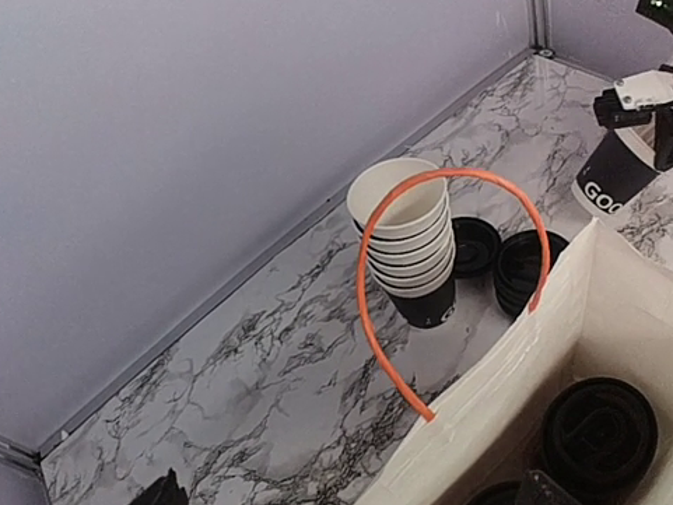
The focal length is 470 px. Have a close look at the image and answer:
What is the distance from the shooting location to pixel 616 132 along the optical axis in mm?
441

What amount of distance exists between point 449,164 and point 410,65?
16.7 cm

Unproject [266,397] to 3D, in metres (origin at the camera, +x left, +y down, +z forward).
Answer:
(0.084, 0.173, 0.541)

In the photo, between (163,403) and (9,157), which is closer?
(9,157)

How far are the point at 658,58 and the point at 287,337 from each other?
0.76 meters

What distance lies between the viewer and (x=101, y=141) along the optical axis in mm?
475

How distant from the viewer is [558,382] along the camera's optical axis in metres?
0.33

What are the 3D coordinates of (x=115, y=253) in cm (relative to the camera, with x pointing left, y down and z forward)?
(27.9, 0.1, 55.4)

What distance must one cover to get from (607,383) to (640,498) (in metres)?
0.09

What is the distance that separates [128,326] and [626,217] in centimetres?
68.4

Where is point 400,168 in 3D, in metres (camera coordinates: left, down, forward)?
(-0.059, -0.077, 0.427)

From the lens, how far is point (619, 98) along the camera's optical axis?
0.36m

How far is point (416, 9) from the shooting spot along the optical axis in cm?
63.2

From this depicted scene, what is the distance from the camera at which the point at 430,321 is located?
49.7 cm

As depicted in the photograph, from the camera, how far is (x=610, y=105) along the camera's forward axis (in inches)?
14.35

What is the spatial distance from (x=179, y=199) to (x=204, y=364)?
21.8cm

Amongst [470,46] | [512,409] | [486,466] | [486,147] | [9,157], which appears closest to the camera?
[512,409]

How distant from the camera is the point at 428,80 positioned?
72.0cm

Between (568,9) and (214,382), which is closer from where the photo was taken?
(214,382)

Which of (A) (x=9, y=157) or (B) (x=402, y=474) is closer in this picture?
(B) (x=402, y=474)

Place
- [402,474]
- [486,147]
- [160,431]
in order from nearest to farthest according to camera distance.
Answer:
[402,474] < [160,431] < [486,147]

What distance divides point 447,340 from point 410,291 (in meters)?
0.11

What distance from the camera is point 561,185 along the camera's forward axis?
58.5 cm
